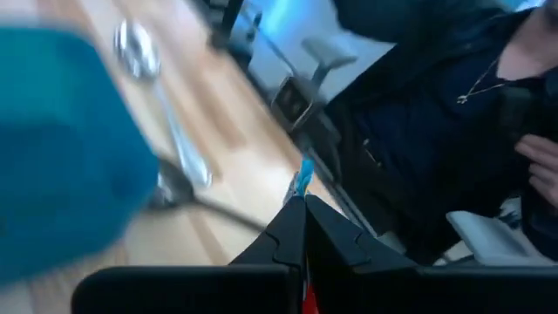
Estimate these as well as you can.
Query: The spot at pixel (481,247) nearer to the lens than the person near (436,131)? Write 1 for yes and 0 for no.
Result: 1
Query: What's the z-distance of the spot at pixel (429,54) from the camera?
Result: 66.2 centimeters
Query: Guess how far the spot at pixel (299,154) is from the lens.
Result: 30.5 centimeters
